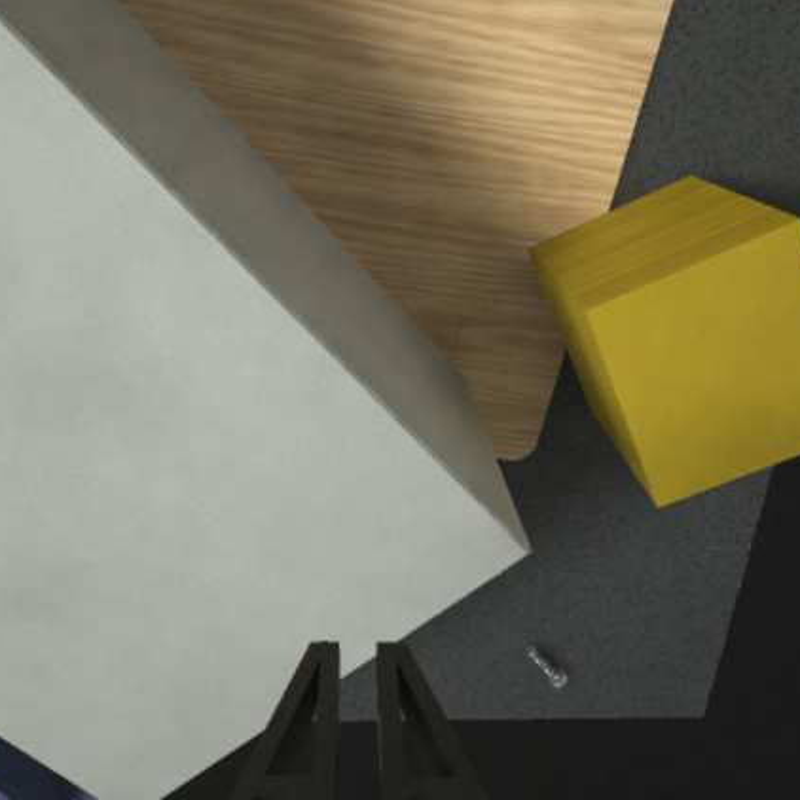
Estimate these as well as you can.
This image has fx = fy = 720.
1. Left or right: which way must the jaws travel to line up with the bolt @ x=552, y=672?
right
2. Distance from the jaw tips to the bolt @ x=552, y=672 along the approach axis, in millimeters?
about 143 mm
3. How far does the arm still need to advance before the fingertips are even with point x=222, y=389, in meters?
about 0.046 m
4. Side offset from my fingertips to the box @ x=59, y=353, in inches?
left by 2.3 in
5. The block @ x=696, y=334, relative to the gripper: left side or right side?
right
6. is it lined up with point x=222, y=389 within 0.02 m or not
no
